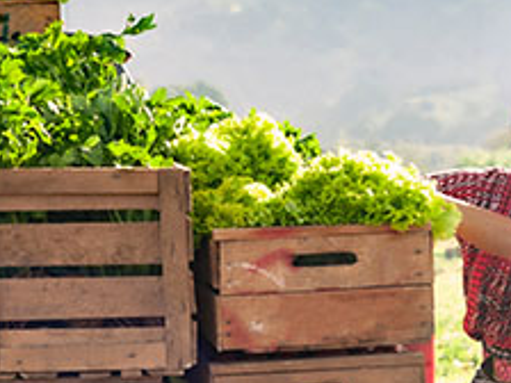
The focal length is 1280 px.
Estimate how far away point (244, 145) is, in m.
3.238
